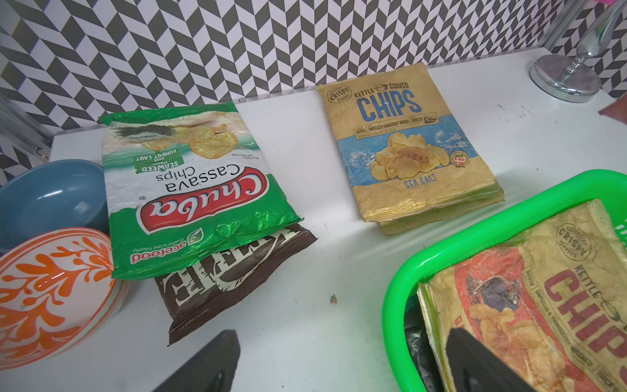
Q1. Which one is less deep in the scene, the spot at pixel x=288, y=129 or the spot at pixel x=315, y=263?
A1. The spot at pixel x=315, y=263

Q2. Which one is less deep in the scene, the spot at pixel x=178, y=118 or the spot at pixel x=185, y=180?
A2. The spot at pixel x=185, y=180

Q3. Which one is less deep in the scene, the spot at pixel x=513, y=300 or the spot at pixel x=238, y=187?
A3. The spot at pixel x=513, y=300

